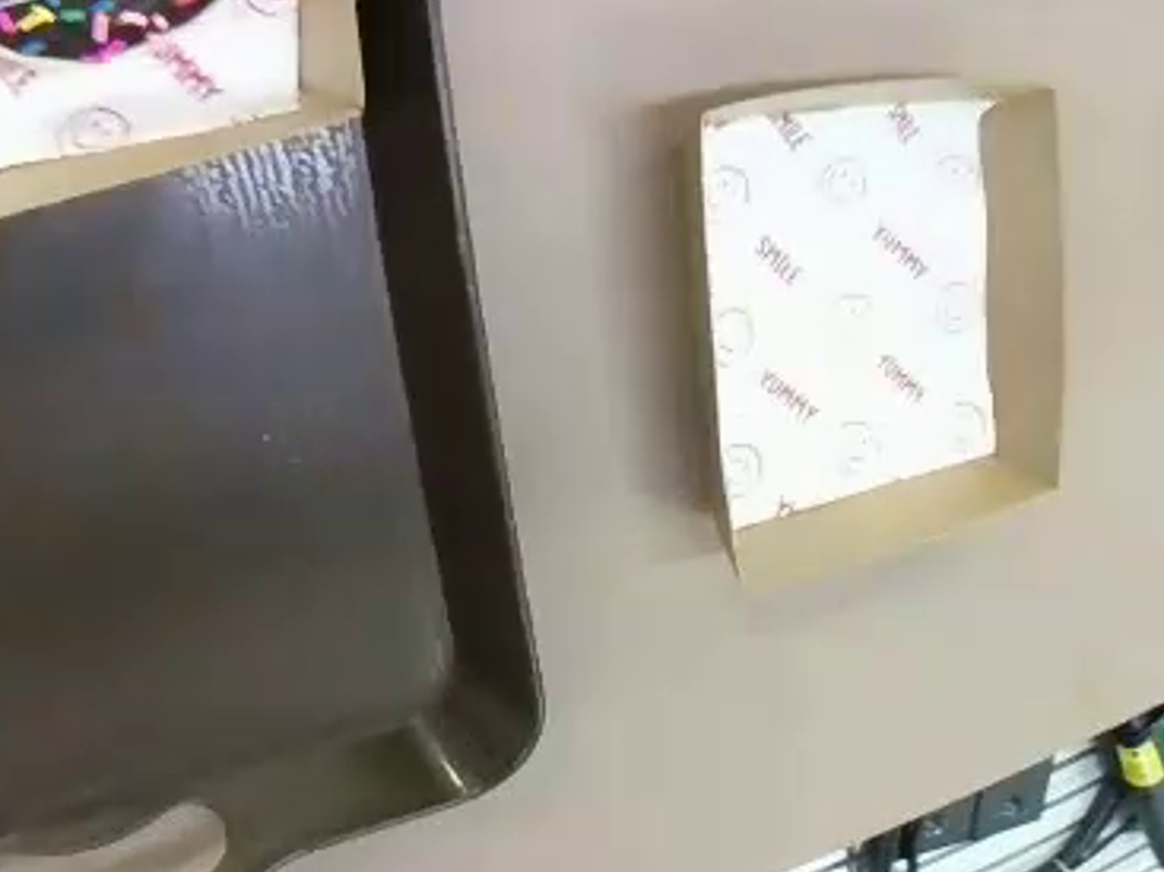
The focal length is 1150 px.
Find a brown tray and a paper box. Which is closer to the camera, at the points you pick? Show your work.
Brown tray: pixel (80, 521), depth: about 28.2 cm
Paper box: pixel (883, 242), depth: about 36.0 cm
Comparison: 28.2 < 36.0
Closer to the camera: brown tray
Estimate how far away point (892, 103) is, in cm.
33.8
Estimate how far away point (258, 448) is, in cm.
29.7
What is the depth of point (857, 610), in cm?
40.8
